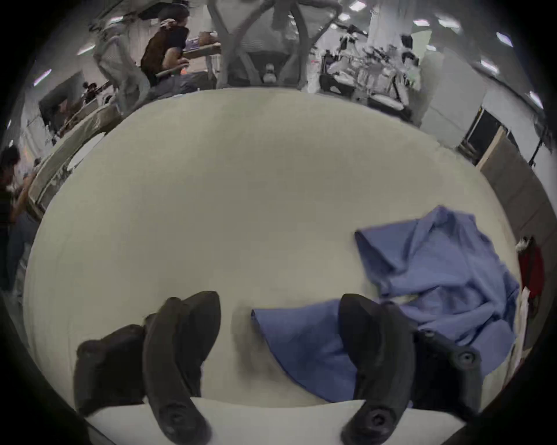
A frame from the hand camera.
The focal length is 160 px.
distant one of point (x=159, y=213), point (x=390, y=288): point (x=159, y=213)
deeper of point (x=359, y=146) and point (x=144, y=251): point (x=359, y=146)
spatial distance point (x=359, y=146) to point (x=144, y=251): 36.0cm
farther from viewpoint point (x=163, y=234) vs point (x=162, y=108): point (x=162, y=108)
